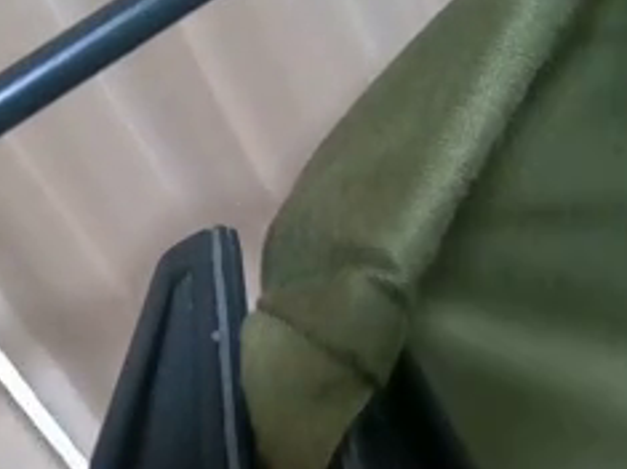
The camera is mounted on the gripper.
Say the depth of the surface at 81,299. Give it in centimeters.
63.1 centimeters
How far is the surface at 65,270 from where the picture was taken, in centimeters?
61.6 centimeters
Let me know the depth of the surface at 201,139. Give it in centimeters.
64.4 centimeters
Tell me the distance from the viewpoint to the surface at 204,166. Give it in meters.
0.650 meters
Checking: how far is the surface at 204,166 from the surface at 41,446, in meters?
0.253 meters
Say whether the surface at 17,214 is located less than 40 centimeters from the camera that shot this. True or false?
False
